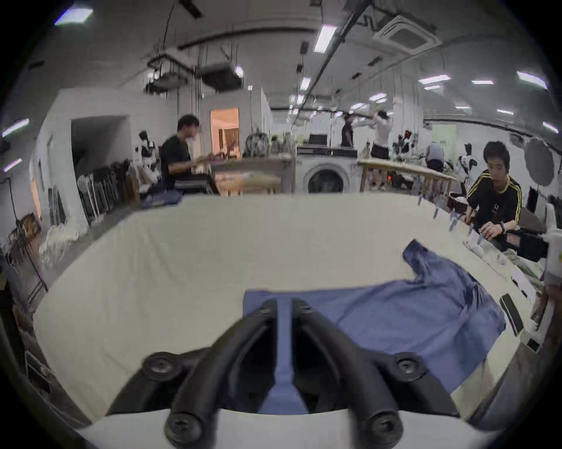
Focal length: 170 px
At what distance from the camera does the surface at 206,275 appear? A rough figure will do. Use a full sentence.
Seen from the camera, the surface at 206,275 lies at a depth of 0.4m.
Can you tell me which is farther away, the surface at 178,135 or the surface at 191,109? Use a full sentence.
Given the surface at 178,135 and the surface at 191,109, the farther one from the lens is the surface at 191,109.
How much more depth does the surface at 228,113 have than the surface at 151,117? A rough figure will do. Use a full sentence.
Subtracting the depth of the surface at 151,117 from that of the surface at 228,113 gives 1.8m.
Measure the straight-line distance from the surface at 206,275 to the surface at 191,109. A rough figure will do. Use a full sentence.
The actual distance between the surface at 206,275 and the surface at 191,109 is close to 6.4m.
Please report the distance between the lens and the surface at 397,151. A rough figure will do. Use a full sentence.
The z-distance from the camera to the surface at 397,151 is 3.8m.
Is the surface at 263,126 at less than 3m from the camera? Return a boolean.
false
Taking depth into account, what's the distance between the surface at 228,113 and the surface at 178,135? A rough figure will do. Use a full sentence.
The direct distance between the surface at 228,113 and the surface at 178,135 works out to 5.2m.
